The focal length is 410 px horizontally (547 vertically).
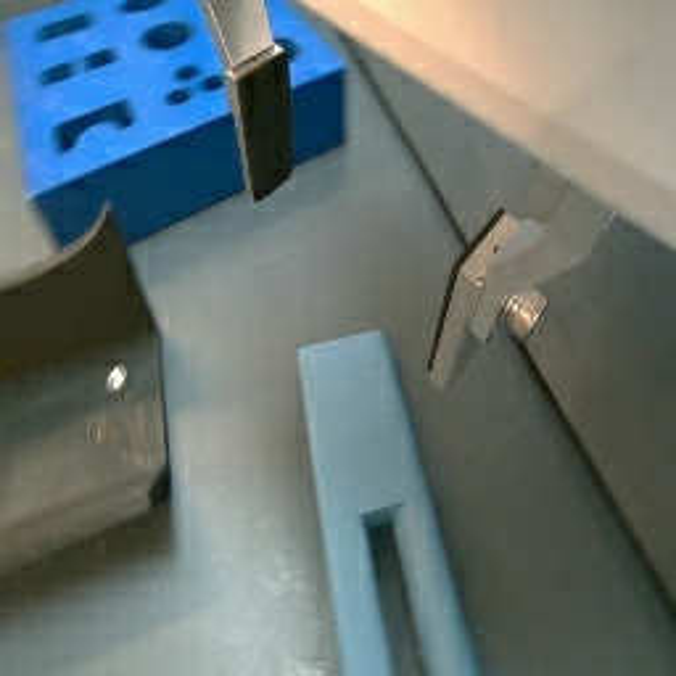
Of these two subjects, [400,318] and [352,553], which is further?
[400,318]

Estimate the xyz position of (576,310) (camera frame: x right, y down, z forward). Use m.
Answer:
(0.133, -0.011, 0.220)

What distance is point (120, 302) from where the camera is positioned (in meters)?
0.231

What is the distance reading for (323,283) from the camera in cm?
27.6

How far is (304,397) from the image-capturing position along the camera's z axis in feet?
0.703

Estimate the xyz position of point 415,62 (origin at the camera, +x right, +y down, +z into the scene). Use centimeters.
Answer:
(1.7, -4.1, 8.0)

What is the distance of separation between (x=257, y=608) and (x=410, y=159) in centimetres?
27.3

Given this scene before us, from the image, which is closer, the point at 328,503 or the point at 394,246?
the point at 328,503

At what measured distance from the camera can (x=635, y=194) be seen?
6.2cm

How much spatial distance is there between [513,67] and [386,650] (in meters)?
0.155

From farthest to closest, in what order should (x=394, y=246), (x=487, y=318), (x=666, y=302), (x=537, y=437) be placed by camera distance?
(x=394, y=246) > (x=537, y=437) > (x=666, y=302) > (x=487, y=318)

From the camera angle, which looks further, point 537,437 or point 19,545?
point 537,437

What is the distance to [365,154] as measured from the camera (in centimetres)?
34.5

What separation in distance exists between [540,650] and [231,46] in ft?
0.691

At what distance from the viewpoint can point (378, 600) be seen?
16.9 cm

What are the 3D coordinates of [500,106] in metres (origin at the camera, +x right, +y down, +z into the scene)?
(0.030, -0.030, 0.072)

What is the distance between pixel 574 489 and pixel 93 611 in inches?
9.22

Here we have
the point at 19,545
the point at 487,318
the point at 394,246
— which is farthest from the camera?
the point at 394,246

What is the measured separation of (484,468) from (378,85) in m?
0.284

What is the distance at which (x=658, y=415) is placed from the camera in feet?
0.613

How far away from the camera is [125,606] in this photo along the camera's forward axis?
18.6 cm

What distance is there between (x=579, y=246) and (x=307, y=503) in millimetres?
156

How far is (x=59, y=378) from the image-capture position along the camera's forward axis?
9.30 inches
